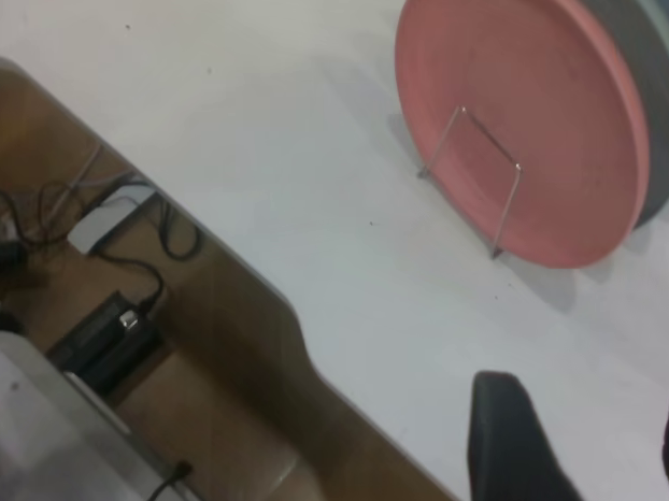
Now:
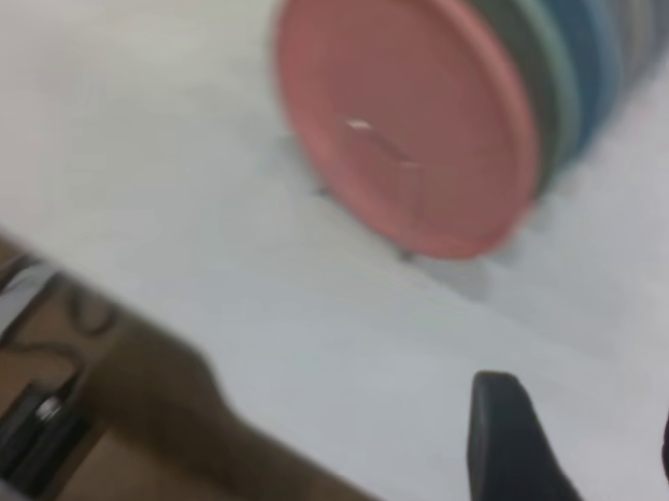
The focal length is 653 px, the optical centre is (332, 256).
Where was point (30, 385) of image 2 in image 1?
[117, 294]
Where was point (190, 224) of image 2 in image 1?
[295, 185]
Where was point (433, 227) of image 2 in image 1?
[531, 232]
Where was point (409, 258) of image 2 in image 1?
[499, 256]
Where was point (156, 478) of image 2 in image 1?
[213, 404]
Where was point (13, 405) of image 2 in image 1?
[97, 310]
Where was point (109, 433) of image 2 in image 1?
[176, 354]
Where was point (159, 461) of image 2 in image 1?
[219, 388]
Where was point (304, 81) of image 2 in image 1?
[431, 66]
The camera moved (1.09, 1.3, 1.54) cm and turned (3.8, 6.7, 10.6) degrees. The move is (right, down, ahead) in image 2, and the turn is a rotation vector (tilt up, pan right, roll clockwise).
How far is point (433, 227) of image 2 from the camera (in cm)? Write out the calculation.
Match in image 1: (531, 232)
Lens distortion: small
Corrected for the turn = (531, 232) rotated by (-3.8, -6.7, -10.6) degrees = (447, 247)
Disparity in y = 247 - 227 = 20 px
Pixels from centre = 247 - 256 = -9 px
Depth = (focal length * move down - pixels from centre * move ahead) / disparity = (653 * 1.3 - (-9) * 1.54) / 20 = (848.9 - (-13.86)) / 20 = 862.76 / 20 = 43.1 cm
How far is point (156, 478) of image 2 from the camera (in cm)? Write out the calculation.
Match in image 1: (213, 404)
Lens distortion: small
Corrected for the turn = (213, 404) rotated by (-3.8, -6.7, -10.6) degrees = (165, 482)
Disparity in x = 165 - 156 = 9 px, too small to triangulate
Depth by eye ~ 126.1 cm
